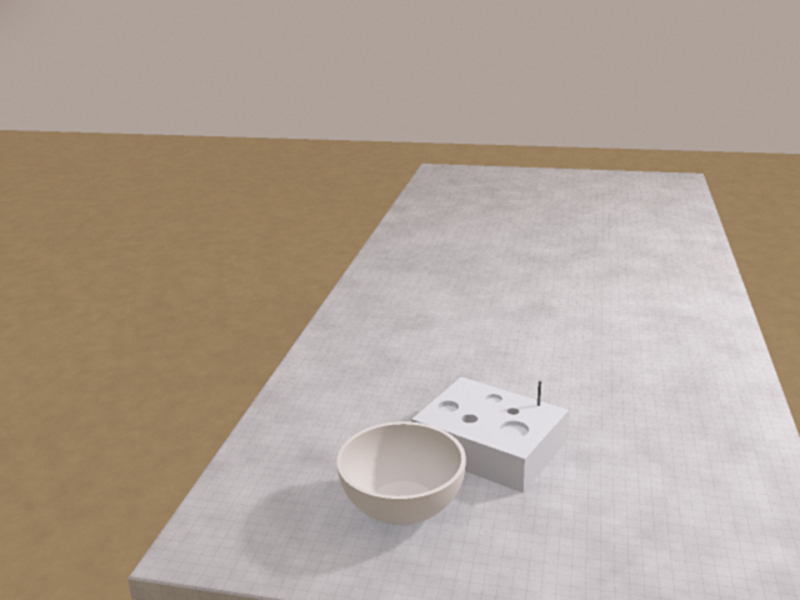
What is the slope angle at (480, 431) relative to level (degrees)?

0

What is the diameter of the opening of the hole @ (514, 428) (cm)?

3.4

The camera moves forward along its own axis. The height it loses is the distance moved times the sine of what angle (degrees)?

25

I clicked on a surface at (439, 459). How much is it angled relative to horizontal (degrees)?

63

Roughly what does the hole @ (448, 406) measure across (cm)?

2.6

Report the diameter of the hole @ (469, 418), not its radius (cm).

2.0

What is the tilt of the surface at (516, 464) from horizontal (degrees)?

89

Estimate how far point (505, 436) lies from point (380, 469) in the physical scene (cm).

14.5

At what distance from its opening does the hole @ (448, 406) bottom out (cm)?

0.8

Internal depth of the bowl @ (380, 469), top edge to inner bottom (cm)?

5.7

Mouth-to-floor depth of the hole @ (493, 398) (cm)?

0.5

